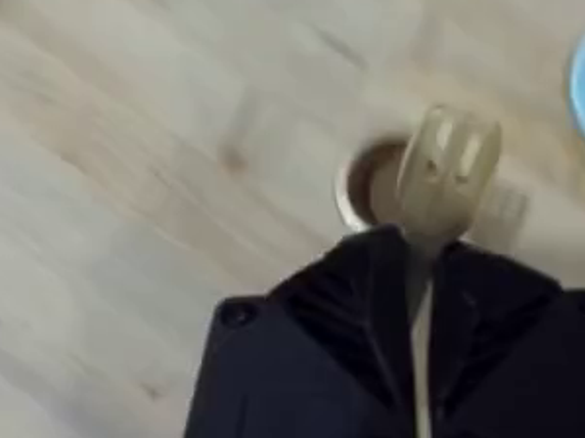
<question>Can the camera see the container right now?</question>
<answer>Yes.</answer>
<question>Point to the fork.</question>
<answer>(445,169)</answer>
